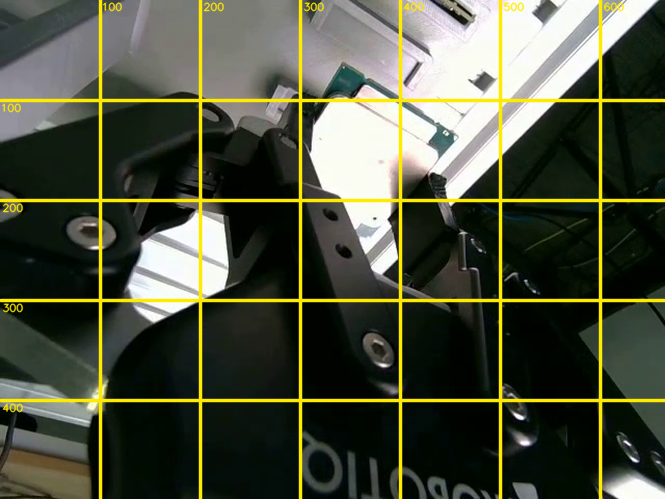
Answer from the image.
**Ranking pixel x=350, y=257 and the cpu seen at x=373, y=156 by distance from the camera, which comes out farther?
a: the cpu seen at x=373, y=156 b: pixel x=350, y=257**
a

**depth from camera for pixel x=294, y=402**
6 cm.

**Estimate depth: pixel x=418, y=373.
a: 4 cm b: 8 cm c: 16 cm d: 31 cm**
b

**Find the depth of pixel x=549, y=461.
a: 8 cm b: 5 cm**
a

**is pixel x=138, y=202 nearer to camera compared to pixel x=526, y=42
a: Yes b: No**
a

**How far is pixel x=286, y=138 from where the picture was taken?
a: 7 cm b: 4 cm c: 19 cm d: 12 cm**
d

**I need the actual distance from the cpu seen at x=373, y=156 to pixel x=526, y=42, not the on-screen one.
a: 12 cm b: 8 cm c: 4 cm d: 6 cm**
a

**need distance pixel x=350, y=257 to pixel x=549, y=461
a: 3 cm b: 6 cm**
b

